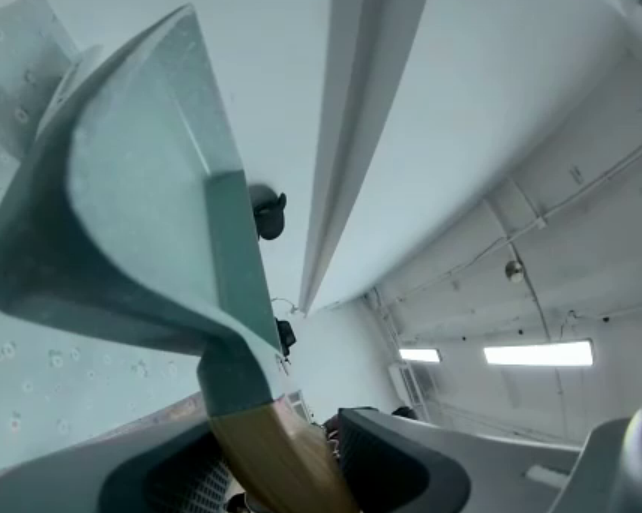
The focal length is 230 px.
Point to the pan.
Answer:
(129, 216)

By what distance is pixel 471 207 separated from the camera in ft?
6.994

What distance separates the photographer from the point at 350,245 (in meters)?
1.673

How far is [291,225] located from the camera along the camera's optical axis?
1382 millimetres

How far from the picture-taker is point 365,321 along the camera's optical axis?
4837mm

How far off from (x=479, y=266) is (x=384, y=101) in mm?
2477

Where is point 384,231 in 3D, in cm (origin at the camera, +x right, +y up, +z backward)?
(48.0, 19.2, -173.6)

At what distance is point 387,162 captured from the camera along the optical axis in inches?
36.88

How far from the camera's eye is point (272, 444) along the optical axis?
0.173 ft

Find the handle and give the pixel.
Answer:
(287, 473)

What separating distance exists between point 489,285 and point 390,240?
145.5 centimetres

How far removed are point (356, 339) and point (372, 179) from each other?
4203 millimetres

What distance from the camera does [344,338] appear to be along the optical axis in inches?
180.02

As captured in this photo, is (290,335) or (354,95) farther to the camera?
(290,335)

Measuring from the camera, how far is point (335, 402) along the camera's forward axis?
12.939ft

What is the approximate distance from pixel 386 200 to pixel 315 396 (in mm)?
4069

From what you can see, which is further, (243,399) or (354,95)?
(354,95)

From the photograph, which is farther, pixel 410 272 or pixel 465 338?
pixel 410 272

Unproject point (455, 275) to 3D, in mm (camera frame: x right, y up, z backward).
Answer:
(1756, -192, -2826)
